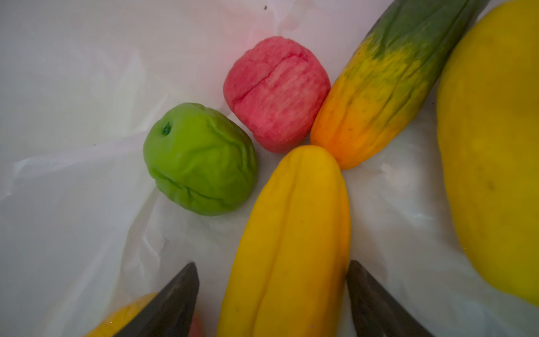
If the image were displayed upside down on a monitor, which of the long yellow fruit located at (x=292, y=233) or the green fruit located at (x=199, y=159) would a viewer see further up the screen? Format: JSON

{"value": "the long yellow fruit"}

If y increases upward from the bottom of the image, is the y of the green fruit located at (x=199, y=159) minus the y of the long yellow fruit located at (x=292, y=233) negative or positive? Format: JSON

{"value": "positive"}

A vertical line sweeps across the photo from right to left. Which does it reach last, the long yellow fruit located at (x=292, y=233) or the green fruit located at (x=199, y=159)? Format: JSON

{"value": "the green fruit"}

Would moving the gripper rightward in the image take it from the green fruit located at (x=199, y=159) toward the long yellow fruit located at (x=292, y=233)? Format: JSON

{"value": "yes"}

